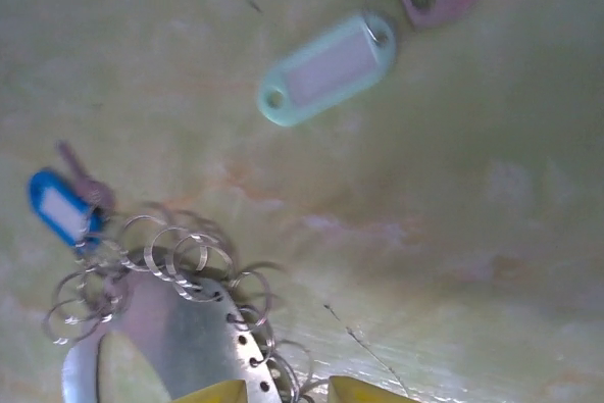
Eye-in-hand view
Prompt: Which half, top or bottom, does the blue tag @ (58, 206) occupy after the frame is given a three-quarter turn clockwise?
(A) top
(B) bottom
Response: (B)

Prompt: Which of the mint tag @ (329, 68) or the blue tag @ (58, 206) would a wiper moving upward from the image's bottom border reach sooner?
(A) the blue tag
(B) the mint tag
Response: (A)

Prompt: Measuring horizontal pixel position from the image's left edge, is the blue tag @ (58, 206) farther from that edge than the mint tag @ (329, 68)?
(A) no
(B) yes
Response: (A)

Prompt: After applying np.flipud to the image, which would appear higher, the blue tag @ (58, 206) or the mint tag @ (329, 68)?
(A) the blue tag
(B) the mint tag
Response: (A)

